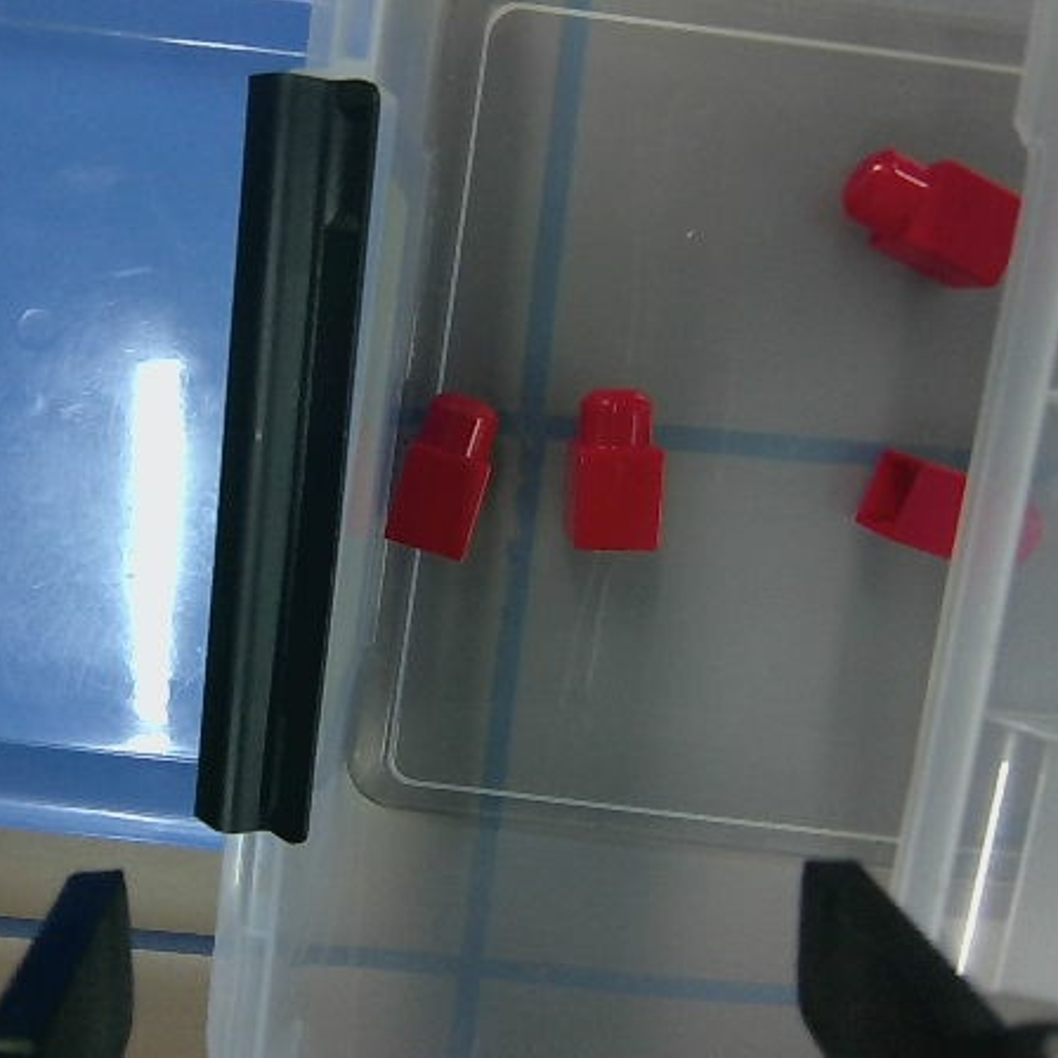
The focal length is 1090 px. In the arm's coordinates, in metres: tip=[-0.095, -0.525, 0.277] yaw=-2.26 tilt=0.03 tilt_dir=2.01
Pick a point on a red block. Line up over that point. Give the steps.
Red block: pixel (936, 218)
Going straight down, the gripper lands at: (416, 546)
Error right in the picture ~ 0.179 m
Error up in the picture ~ 0.118 m
Picture right, in the arm's axes = (cos(yaw), sin(yaw)) = (cos(-2.26), sin(-2.26)) = (-0.636, -0.772)
Picture up, in the arm's axes = (-sin(yaw), cos(yaw)) = (0.772, -0.636)
Move = error right * picture right + error up * picture up = 0.179 * (-0.636, -0.772) + 0.118 * (0.772, -0.636) = (-0.023, -0.213) m
Target = tip + move = (-0.095, -0.525) + (-0.023, -0.213) = (-0.118, -0.738) m
Length of the move = sqrt((-0.023)**2 + (-0.213)**2) = 0.214 m
Lined up already (within 0.02 m)? 0.214 >= 0.02, so no
